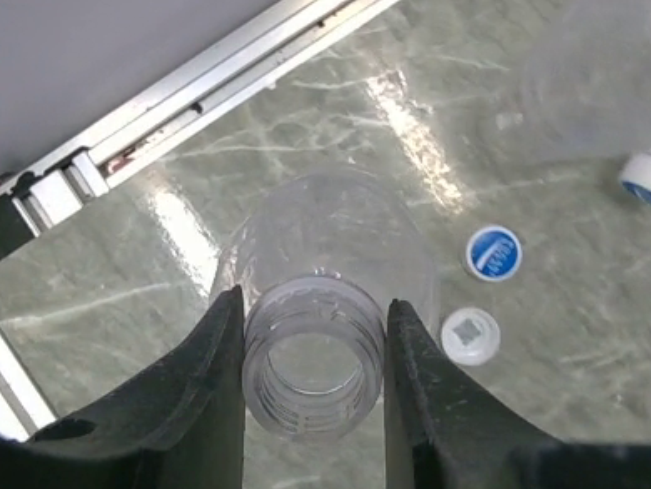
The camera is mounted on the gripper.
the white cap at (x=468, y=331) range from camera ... 35.4 cm
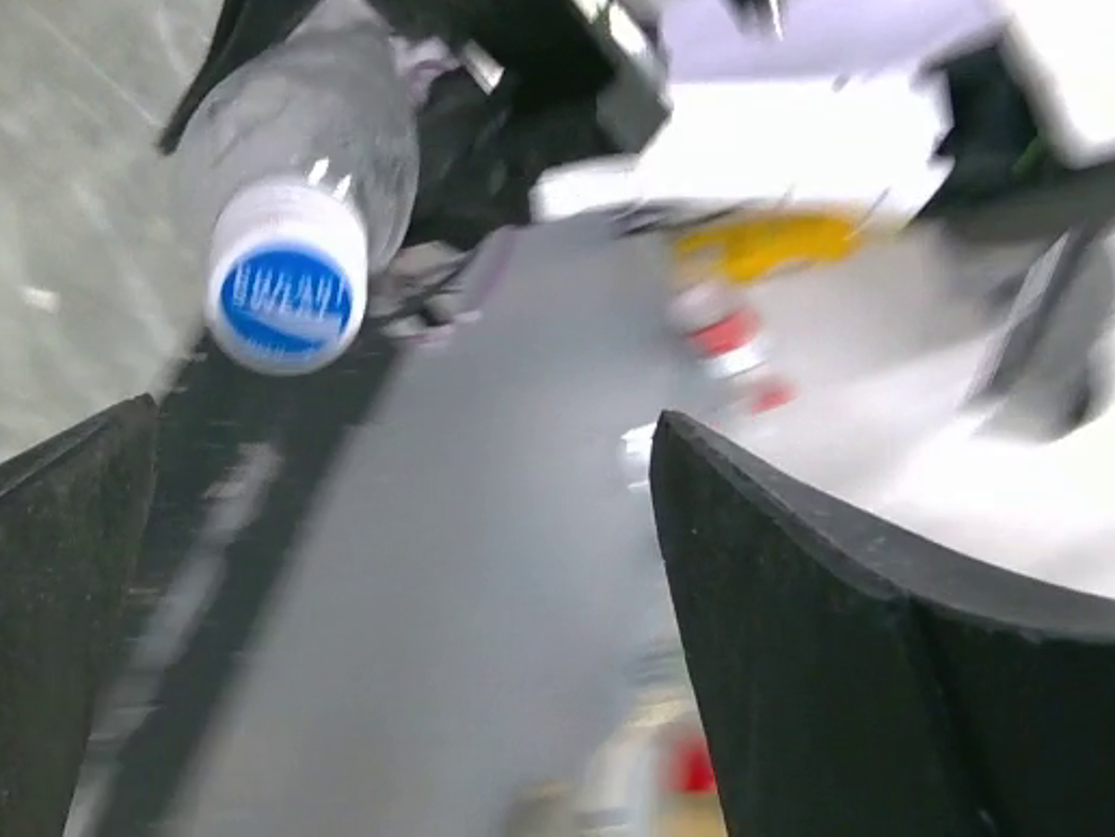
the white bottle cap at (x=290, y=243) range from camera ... 15.3 cm
